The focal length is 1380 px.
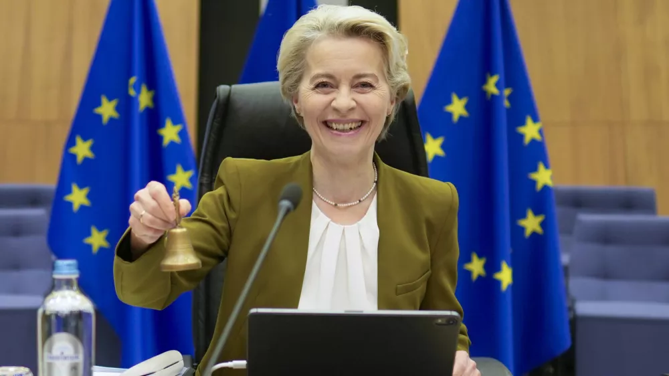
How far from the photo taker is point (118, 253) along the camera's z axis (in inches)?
89.0

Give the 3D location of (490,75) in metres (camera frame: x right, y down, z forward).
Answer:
(0.50, -0.36, 4.45)

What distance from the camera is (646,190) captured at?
8891 millimetres

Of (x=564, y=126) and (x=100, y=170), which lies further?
(x=564, y=126)

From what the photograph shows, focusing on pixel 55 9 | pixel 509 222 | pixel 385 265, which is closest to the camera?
pixel 385 265

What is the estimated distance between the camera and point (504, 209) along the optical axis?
425 centimetres

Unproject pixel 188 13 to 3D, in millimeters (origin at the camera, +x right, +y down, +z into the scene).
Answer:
(-972, -1169, 9227)

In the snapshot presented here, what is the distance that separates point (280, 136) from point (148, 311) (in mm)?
1621

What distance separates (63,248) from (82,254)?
0.07 m

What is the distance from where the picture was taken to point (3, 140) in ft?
32.7

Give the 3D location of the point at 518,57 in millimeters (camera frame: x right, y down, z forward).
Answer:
(594, -421, 4449)

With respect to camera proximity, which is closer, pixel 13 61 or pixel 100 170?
pixel 100 170

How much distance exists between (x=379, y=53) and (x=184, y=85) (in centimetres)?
658

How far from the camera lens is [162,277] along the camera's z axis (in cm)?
233

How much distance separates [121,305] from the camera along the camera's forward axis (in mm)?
4617

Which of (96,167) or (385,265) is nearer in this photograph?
(385,265)

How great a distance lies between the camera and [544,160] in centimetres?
437

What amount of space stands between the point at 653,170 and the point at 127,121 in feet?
20.9

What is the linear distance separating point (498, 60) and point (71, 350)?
2.74 m

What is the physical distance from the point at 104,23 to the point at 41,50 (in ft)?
17.1

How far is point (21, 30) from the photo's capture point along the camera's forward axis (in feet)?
32.1

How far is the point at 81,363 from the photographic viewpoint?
1.89 m

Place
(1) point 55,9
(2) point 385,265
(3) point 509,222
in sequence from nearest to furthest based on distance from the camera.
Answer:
(2) point 385,265 → (3) point 509,222 → (1) point 55,9
